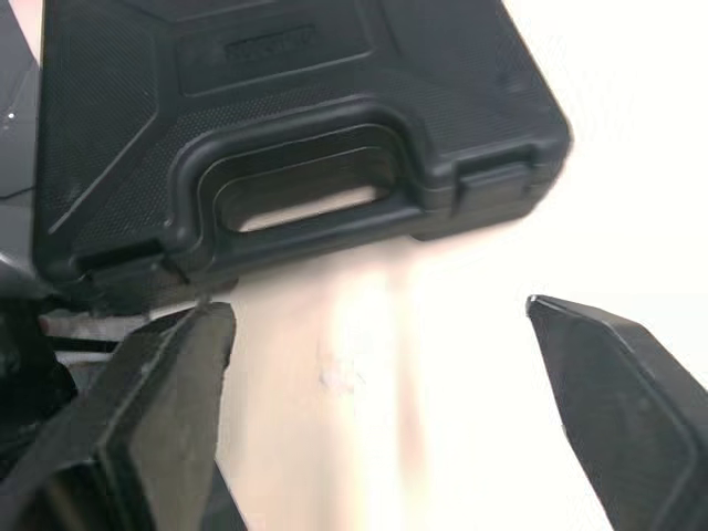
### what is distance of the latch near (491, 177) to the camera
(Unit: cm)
17.8 cm.

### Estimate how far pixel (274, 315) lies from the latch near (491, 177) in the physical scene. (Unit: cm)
11.5 cm.

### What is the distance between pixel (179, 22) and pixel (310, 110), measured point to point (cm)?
8.7 cm.

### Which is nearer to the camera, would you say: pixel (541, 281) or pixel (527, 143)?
Pixel (527, 143).

